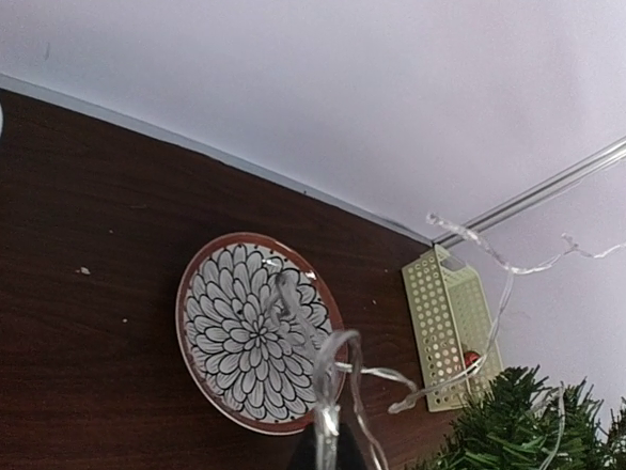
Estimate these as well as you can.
Find which of pixel (203, 278) and pixel (201, 196) lies farther from the camera.
A) pixel (201, 196)
B) pixel (203, 278)
A) pixel (201, 196)

Order pixel (232, 464) and pixel (19, 284) by distance to the camera: which is closest?
A) pixel (19, 284)
B) pixel (232, 464)
A) pixel (19, 284)

Distance from camera to pixel (432, 332): does it exceed 40 inches?
A) Yes
B) No
B) No

Next, the distance between pixel (152, 12) and pixel (432, 332).
A) 11 inches
B) 23 inches
B) 23 inches

Say the depth of pixel (579, 299).
A) 24 inches
B) 15 inches
A) 24 inches

Tell me the distance from the viewpoint to pixel (152, 12).
A) 11 inches
B) 2 inches
C) 3 inches
D) 6 inches
A) 11 inches

